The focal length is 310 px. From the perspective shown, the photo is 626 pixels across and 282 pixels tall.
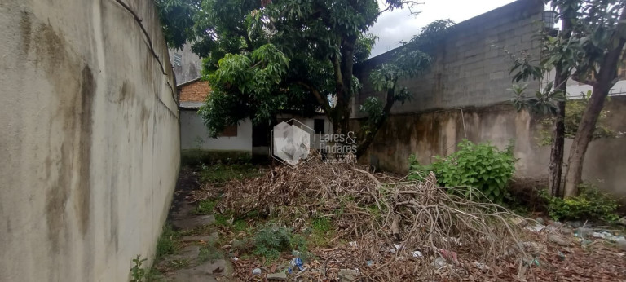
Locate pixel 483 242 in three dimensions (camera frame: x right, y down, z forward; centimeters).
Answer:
(176, 105, 323)

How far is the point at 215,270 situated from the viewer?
2.91 m

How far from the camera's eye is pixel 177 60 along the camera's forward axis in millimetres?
15953

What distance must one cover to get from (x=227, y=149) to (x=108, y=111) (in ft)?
31.0

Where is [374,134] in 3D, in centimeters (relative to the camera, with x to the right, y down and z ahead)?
(161, -18, 823)

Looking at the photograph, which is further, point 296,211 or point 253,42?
point 253,42

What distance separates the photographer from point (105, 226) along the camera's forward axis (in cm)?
149

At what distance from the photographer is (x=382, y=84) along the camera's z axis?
713cm

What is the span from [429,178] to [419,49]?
477 centimetres

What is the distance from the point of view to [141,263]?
2217 millimetres

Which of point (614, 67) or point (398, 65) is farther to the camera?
point (398, 65)

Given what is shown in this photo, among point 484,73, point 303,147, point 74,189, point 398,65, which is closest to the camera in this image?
point 74,189

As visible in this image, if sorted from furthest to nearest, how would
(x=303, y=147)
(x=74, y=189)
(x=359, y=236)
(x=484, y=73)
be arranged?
(x=303, y=147)
(x=484, y=73)
(x=359, y=236)
(x=74, y=189)

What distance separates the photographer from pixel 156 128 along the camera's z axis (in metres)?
3.21

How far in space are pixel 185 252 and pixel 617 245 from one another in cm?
488

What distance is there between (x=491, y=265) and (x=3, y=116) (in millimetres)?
3409

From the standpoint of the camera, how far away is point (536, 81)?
5.24 metres

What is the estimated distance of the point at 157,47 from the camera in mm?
3061

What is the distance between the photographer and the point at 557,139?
4.68 metres

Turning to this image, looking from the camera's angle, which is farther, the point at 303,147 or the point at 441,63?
the point at 303,147

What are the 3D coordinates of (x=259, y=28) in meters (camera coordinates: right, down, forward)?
(-1.30, -2.75, 7.64)

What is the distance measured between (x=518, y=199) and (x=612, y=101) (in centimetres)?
188

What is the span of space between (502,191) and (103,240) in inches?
207
